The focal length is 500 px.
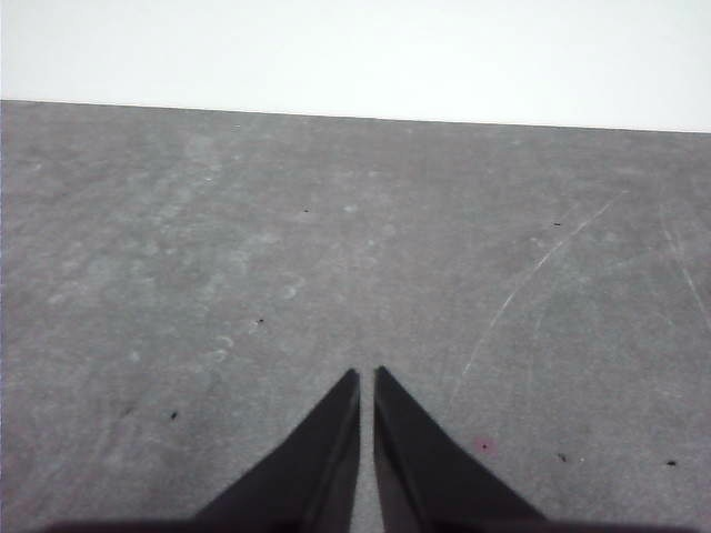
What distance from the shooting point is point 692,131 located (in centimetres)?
68.7

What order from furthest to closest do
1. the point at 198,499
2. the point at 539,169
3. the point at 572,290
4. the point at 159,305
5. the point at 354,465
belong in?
the point at 539,169 > the point at 572,290 > the point at 159,305 > the point at 198,499 > the point at 354,465

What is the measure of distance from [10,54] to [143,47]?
193mm

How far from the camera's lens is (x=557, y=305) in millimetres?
351

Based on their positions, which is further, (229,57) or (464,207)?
(229,57)

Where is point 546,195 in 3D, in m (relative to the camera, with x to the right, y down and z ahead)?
(0.182, -0.069, 0.503)

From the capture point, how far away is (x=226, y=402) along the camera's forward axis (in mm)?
269

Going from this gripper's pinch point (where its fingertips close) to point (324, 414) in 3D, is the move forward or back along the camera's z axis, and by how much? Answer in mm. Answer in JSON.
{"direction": "back", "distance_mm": 26}

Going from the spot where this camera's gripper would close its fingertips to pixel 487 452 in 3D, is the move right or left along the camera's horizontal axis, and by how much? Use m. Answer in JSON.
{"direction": "right", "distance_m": 0.060}

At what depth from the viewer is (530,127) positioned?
688 millimetres

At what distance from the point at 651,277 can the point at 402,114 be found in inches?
16.31

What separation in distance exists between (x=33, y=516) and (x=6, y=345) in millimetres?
126

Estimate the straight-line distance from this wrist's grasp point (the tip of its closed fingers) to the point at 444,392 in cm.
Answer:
16.9

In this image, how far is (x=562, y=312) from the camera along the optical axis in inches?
13.57

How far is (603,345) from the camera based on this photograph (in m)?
0.317

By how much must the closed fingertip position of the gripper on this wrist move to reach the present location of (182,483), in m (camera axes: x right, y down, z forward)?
(-0.084, 0.070, 0.106)

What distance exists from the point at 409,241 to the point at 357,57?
0.352 metres

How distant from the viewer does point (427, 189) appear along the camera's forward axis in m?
0.507

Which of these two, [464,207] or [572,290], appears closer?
[572,290]

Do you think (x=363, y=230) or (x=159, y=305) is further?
(x=363, y=230)

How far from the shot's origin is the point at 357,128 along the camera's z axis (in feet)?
2.170

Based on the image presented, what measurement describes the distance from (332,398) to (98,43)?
74.0cm

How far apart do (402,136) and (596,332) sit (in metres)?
0.390

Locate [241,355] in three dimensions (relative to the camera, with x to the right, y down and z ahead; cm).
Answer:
(-7.3, 5.4, 29.9)

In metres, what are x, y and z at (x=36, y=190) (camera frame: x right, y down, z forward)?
(-0.311, -0.071, 0.477)

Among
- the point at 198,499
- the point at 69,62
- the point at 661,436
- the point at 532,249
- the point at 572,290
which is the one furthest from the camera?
the point at 69,62

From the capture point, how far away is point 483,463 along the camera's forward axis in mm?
244
